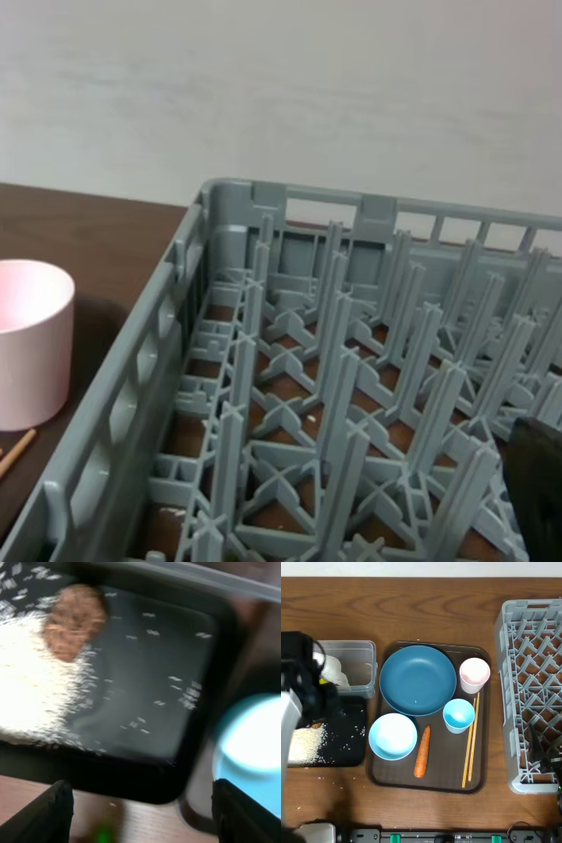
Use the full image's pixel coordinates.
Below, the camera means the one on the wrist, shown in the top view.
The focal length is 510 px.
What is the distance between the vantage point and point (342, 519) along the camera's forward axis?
241 mm

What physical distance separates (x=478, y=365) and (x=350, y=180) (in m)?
0.283

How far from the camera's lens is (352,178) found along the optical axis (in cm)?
59.5

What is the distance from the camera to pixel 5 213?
1.829 ft

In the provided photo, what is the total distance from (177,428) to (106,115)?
422mm

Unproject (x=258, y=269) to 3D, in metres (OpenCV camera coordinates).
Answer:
(-0.019, -0.009, 0.409)

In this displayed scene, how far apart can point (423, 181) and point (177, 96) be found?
29.8 cm

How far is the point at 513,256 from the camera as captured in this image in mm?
443

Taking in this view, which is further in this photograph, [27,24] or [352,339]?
[27,24]

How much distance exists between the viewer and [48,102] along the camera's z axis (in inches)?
23.06

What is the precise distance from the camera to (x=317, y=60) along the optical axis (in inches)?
21.18

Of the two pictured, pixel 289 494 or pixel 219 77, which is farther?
pixel 219 77

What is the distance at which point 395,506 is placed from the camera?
0.263 metres

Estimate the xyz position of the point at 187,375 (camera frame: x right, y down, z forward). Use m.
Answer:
(-0.064, 0.065, 0.344)

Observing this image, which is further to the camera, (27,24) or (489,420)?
(27,24)

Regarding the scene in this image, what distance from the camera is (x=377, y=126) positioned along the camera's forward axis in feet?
1.852

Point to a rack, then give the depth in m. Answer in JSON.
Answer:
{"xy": [380, 313], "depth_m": 0.450}

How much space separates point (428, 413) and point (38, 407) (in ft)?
0.735
